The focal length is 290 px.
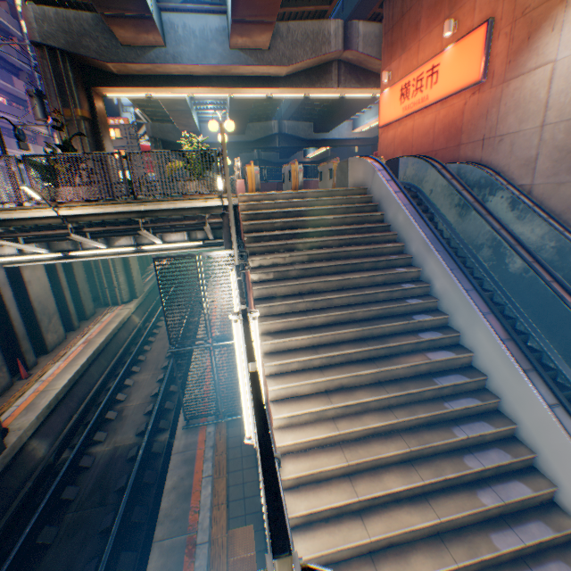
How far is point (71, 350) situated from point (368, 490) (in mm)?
14043

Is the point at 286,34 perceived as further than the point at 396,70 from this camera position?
Yes

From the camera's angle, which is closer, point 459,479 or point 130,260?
point 459,479

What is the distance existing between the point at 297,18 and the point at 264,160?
47.9 meters

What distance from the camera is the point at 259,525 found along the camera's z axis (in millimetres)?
5586

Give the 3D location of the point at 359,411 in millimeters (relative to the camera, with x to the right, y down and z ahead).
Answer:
(1262, 2164, 4895)

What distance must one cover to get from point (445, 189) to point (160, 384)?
12804 millimetres

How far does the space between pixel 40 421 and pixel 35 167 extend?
773 cm

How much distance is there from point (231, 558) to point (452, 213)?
949 centimetres

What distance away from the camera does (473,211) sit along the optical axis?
745 cm

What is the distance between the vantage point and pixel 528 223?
26.3ft

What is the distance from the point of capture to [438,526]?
3.96 m

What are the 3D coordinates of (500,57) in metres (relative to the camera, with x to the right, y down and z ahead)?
(6.62, -7.00, 8.77)

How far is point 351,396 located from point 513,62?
10.7 m

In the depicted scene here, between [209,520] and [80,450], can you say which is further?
[80,450]

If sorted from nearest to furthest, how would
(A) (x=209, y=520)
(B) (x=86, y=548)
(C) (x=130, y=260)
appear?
(A) (x=209, y=520) < (B) (x=86, y=548) < (C) (x=130, y=260)

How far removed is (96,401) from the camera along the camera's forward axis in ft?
38.3

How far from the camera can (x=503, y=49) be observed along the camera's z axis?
8.66 meters

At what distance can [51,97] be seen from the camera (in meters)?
15.0

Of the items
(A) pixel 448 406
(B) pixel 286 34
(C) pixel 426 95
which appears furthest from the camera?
(B) pixel 286 34

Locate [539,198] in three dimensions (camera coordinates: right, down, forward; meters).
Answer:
(7.23, -2.48, 8.13)

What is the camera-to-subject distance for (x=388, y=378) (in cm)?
528

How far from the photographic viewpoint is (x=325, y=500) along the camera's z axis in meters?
3.97
